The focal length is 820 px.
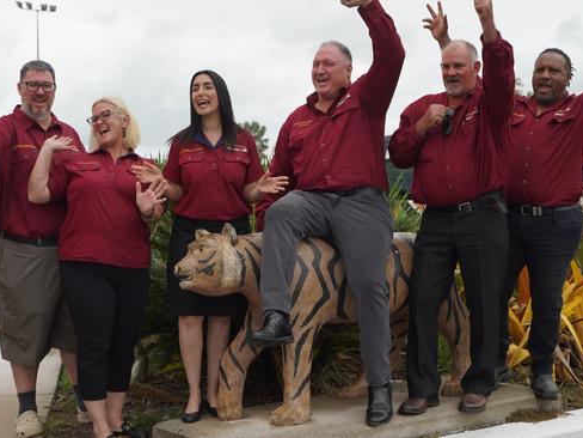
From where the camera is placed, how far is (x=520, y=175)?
4.83 meters

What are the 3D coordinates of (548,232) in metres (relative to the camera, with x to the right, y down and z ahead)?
(1.48, 0.08, 4.77)

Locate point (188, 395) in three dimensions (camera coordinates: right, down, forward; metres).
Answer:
(-0.70, 1.20, 5.54)

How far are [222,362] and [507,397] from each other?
1730 millimetres

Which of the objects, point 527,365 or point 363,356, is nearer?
point 363,356

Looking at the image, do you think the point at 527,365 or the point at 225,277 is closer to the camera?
the point at 225,277

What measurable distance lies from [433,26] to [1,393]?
4.00 m

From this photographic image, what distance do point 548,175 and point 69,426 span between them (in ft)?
10.7

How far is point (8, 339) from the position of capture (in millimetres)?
4817

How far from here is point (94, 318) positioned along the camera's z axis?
14.3ft

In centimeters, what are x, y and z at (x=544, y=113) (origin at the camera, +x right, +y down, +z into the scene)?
(150, -63, 492)

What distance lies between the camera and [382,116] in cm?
454

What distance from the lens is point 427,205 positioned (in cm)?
462

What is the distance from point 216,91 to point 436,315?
176 cm

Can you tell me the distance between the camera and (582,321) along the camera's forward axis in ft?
19.2

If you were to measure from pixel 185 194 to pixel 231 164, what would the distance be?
1.02 feet

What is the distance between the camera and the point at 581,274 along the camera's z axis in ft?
20.6

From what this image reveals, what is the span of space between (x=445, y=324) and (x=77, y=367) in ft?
7.15

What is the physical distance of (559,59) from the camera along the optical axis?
491cm

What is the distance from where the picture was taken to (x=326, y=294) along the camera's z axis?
4.44 m

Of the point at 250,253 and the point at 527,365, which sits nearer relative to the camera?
the point at 250,253
